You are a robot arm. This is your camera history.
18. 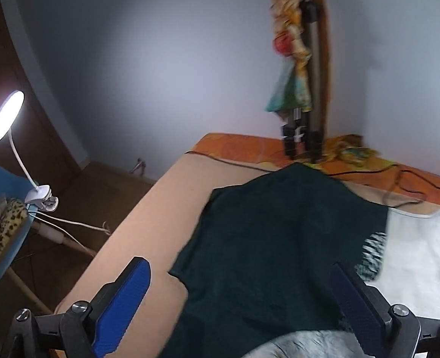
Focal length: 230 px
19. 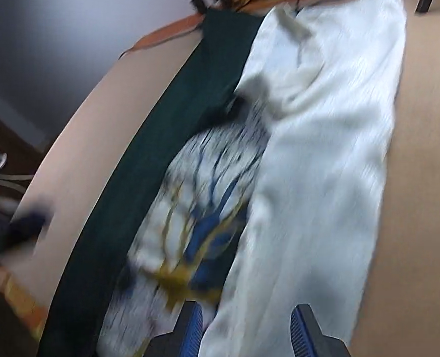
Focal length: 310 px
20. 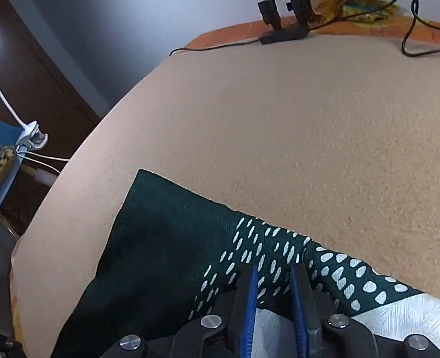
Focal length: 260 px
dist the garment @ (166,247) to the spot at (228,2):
0.458 m
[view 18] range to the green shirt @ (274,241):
0.315 m
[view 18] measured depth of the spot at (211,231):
0.353 m
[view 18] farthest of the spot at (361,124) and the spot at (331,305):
the spot at (361,124)
